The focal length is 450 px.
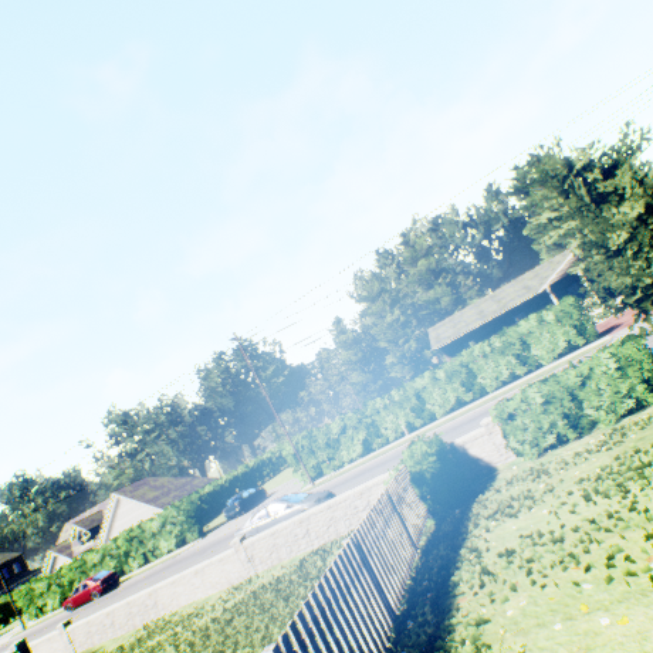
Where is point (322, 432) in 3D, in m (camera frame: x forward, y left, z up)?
(31.97, 0.23, -7.70)

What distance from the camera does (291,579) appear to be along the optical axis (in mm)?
11872

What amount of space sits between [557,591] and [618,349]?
928 centimetres

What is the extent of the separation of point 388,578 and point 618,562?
304 cm

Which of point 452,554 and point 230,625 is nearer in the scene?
point 452,554

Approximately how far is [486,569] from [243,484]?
55.5 meters

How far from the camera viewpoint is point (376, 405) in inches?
1216

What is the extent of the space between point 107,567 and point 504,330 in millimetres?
37886

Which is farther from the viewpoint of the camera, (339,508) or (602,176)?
(339,508)

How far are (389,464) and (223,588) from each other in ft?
33.9

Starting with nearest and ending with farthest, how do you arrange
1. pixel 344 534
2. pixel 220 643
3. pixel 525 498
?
pixel 525 498 → pixel 220 643 → pixel 344 534

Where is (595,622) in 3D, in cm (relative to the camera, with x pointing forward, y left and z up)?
(373, -234, -259)

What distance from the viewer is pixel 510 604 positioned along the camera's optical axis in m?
4.63

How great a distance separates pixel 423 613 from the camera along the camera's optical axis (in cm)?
557

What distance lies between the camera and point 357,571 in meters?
5.54

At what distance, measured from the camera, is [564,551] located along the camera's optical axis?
5167 millimetres

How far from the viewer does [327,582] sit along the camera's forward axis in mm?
4797

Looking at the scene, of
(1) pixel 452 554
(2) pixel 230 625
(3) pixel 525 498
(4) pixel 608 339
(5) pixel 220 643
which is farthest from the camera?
(4) pixel 608 339

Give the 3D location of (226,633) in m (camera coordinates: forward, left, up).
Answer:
(9.64, 2.21, -6.85)

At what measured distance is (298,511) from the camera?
61.9 feet

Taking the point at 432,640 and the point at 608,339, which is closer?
the point at 432,640

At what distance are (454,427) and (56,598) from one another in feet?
136

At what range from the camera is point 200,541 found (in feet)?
110
